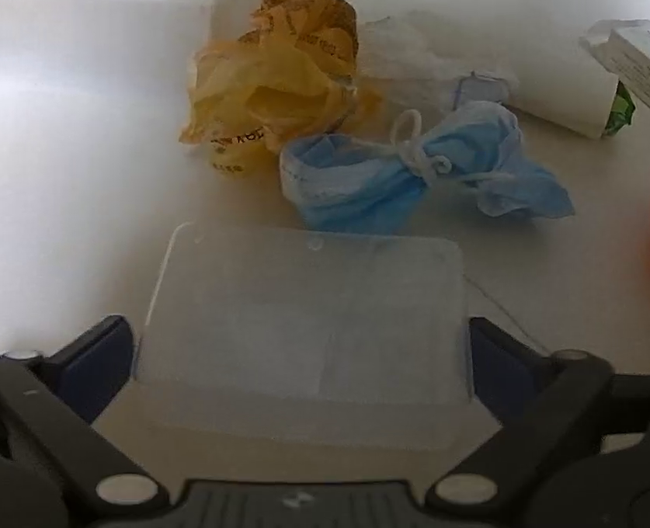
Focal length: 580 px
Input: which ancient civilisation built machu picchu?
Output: the inca
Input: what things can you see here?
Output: crumpled yellow bag, face mask, clear plastic container, some packaging, gripper
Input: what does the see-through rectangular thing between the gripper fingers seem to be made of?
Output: clear plastic
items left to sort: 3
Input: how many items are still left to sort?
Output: there are 3 items left to sort.
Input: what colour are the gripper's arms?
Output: the gripper's arms are black.
Input: Say which is nearer to the lens: the blue face mask near (414, 176) or the crumpled yellow wrapper near (282, 72).
Output: crumpled yellow wrapper
